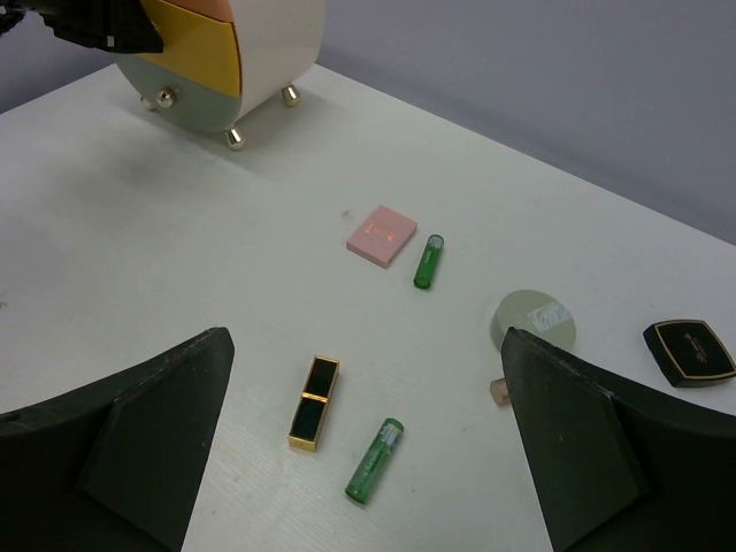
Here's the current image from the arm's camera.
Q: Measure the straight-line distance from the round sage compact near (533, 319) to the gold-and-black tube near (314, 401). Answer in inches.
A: ~8.6 inches
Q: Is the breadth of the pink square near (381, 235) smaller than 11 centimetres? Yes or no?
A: Yes
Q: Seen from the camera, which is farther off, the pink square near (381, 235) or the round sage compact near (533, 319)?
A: The pink square
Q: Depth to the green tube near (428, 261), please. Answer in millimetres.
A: ~480 millimetres
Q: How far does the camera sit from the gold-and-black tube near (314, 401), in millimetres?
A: ~370 millimetres
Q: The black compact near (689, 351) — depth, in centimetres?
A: ~43.4 centimetres
